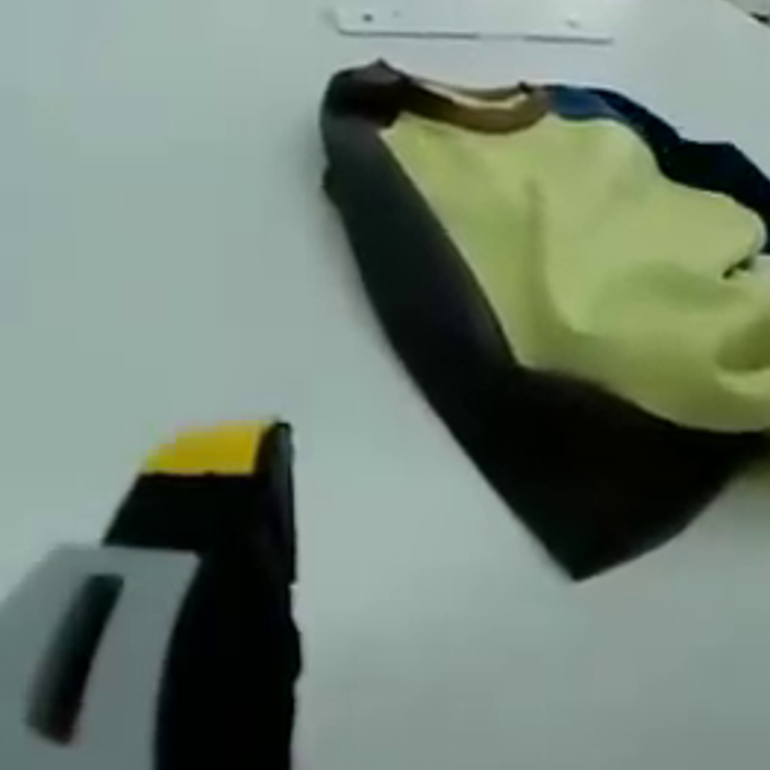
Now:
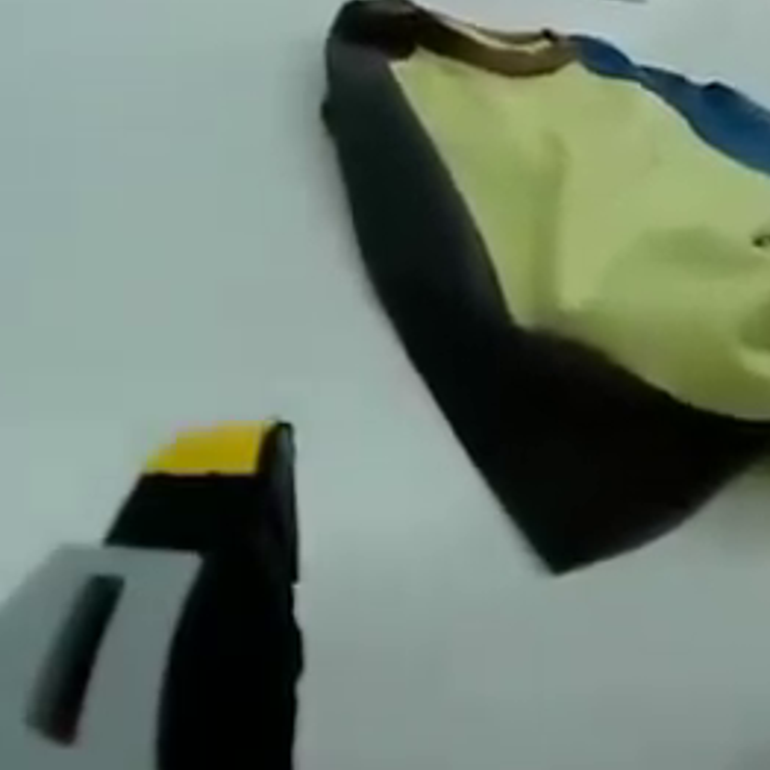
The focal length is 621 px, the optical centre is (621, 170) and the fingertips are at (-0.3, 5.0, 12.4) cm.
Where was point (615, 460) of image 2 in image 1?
[619, 477]
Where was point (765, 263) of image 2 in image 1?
[735, 291]
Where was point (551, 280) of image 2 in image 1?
[544, 320]
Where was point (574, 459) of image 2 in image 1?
[581, 479]
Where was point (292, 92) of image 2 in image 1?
[290, 165]
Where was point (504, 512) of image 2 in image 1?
[522, 530]
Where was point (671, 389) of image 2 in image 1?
[661, 412]
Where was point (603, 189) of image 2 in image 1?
[581, 230]
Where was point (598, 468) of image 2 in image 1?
[603, 486]
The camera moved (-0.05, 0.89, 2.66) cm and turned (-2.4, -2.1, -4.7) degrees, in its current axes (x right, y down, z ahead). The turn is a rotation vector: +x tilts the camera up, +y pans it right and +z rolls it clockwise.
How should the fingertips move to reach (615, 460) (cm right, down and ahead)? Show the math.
In image 1: (619, 477)
Lens distortion: too large to triangulate
Estimated depth ≈ 19.2 cm
Right of the camera ≈ -0.2 cm
Down from the camera ≈ 9.7 cm
From the fingertips = (right, down, depth) − fingertips = (-0.2, 9.7, 19.2) − (-0.3, 5.0, 12.4) = (0.1, 4.7, 6.8) cm
Between the fingers? no
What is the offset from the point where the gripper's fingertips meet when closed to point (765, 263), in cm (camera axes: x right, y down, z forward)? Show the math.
In image 1: (735, 291)
Lens distortion: small
With the camera's turn undone = (735, 291) rotated by (2.4, 2.1, 4.7) degrees = (748, 275)
Disparity in x = 748 − 765 = -17 px
Pixels from centre = 748 − 621 = 127 px
Depth = (focal length × move right − pixels from centre × move ahead) / disparity = (621 × (-0.05) − 127 × 2.66) / (-17) = (-31.05 − 337.82) / (-17) = -368.87 / (-17) = 21.7 cm
Right of the camera ≈ 5.2 cm
Down from the camera ≈ 3.3 cm
From the fingertips = (right, down, depth) − fingertips = (5.2, 3.3, 21.7) − (-0.3, 5.0, 12.4) = (5.5, -1.7, 9.3) cm
Between the fingers? no
